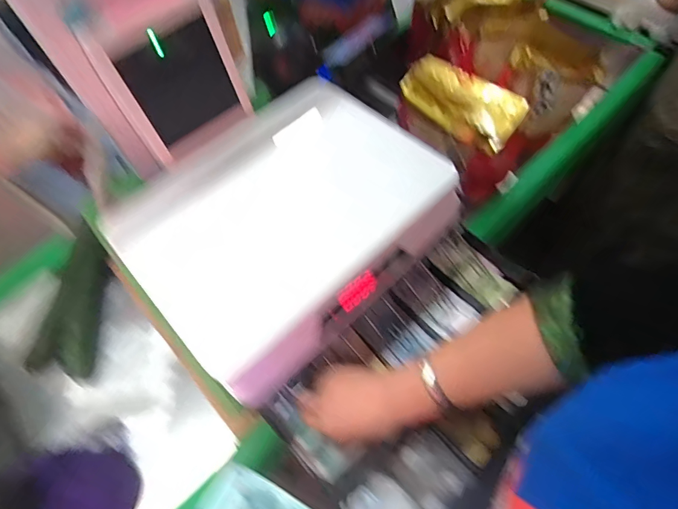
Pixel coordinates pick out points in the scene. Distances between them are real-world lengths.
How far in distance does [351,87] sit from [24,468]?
2.917 ft

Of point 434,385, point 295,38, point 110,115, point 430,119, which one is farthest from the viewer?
point 430,119

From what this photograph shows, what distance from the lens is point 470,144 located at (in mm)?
643

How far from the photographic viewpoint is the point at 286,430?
0.486 meters

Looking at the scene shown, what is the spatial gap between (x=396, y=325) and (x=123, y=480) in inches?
16.83

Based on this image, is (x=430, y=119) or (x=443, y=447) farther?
(x=430, y=119)

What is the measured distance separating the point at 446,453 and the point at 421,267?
0.787 feet

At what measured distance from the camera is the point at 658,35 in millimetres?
909

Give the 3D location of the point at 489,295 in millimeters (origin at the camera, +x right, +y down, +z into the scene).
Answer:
(219, 60, 589)

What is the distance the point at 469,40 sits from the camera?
833mm

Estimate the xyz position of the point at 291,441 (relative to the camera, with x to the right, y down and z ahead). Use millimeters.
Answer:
(-58, 226, 488)

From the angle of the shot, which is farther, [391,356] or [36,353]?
[36,353]

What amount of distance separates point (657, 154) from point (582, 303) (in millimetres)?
488

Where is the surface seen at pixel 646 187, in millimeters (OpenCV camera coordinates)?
(689, -150, 904)

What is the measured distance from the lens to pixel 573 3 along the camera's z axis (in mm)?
976

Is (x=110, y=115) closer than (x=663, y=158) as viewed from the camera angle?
Yes

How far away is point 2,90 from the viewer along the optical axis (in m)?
0.697

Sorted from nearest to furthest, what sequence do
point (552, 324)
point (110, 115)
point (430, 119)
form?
1. point (552, 324)
2. point (110, 115)
3. point (430, 119)

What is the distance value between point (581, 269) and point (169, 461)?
1090 millimetres

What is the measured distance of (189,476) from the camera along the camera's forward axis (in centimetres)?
70.7

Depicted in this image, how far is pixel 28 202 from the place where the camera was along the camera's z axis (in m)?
0.974

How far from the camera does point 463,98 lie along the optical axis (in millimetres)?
622

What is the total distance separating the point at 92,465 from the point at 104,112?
18.51 inches
